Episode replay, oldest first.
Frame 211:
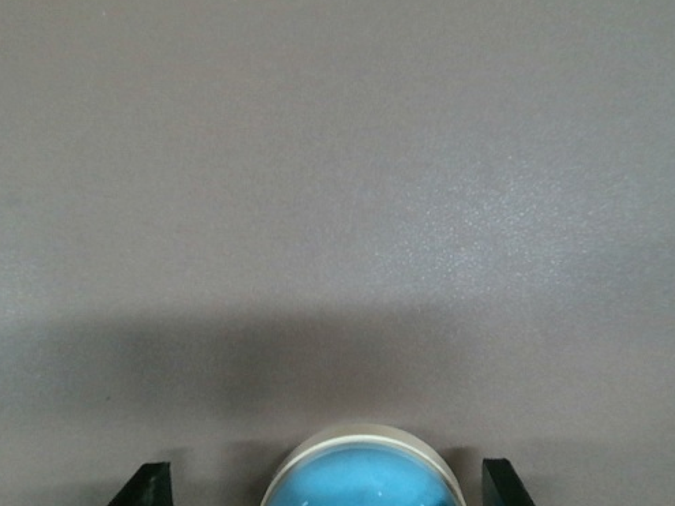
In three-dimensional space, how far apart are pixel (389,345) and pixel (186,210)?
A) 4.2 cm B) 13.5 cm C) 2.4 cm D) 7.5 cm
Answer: D
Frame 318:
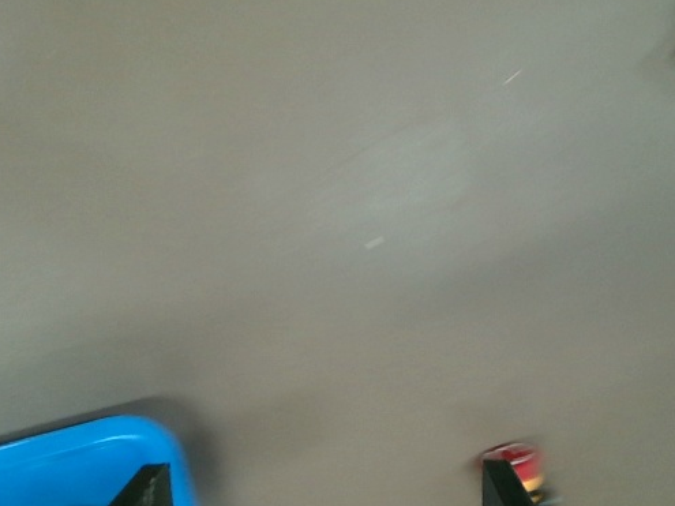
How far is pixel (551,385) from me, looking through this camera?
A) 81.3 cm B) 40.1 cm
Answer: B
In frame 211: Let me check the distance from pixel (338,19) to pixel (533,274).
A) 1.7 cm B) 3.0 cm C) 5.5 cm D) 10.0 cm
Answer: D
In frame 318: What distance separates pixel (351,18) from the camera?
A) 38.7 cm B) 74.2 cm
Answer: A
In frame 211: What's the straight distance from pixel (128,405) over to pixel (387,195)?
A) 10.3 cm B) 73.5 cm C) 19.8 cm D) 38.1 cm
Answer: A
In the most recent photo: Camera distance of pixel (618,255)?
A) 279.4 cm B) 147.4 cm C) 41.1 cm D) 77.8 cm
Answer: C
